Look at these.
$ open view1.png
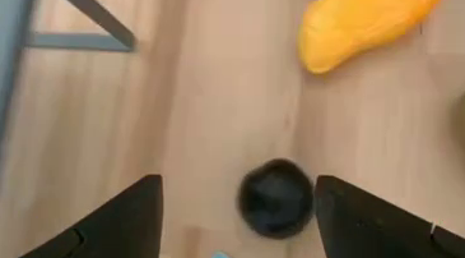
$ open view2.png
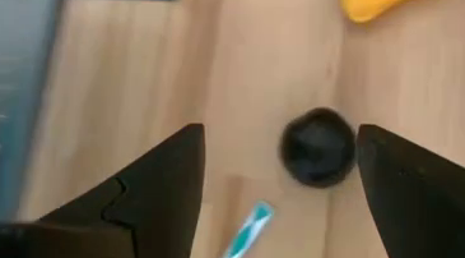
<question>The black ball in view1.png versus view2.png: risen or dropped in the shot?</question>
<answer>Dropped.</answer>
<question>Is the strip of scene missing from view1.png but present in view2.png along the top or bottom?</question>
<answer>Bottom.</answer>
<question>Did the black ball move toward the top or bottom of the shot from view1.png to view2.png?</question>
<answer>Top.</answer>
